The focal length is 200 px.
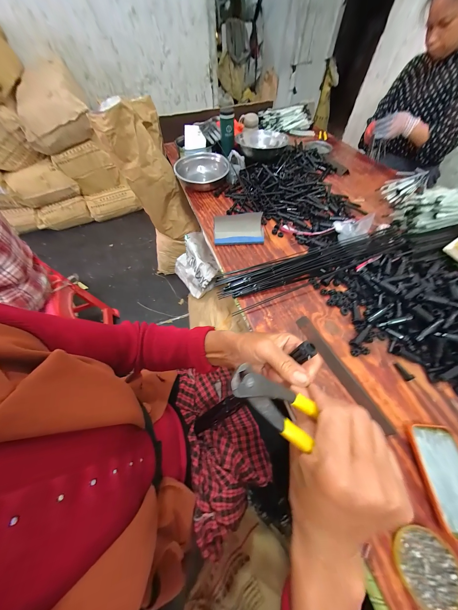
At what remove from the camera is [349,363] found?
432mm

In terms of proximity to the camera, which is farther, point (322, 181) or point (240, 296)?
point (322, 181)

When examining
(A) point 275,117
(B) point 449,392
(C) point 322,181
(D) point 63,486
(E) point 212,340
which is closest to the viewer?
(D) point 63,486

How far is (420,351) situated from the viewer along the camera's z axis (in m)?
0.424

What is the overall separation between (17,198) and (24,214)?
0.462 feet

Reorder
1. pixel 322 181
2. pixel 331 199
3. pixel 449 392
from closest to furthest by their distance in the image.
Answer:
pixel 449 392 → pixel 331 199 → pixel 322 181

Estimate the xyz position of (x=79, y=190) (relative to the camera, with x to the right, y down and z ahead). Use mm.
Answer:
(-1488, -1139, 1945)

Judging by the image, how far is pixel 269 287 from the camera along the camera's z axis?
53.8 centimetres

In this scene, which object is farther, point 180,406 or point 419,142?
point 419,142

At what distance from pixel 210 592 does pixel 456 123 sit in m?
2.048

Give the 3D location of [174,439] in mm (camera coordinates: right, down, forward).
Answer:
(-118, 291, 421)

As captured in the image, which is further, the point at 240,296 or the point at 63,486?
the point at 240,296

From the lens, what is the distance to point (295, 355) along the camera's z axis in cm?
23.2

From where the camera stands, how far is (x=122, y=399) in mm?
230

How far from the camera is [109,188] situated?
2.016 metres

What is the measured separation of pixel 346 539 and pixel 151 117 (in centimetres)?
158.3

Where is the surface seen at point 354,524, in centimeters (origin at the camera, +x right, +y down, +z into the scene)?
(9.0, 15.8, 14.1)

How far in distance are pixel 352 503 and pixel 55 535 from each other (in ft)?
0.694

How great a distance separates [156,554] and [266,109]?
1.693 meters

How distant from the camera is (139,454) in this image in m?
0.258

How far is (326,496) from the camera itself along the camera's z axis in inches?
5.56

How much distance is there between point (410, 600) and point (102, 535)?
0.425m

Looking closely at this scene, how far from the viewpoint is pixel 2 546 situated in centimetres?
11.6
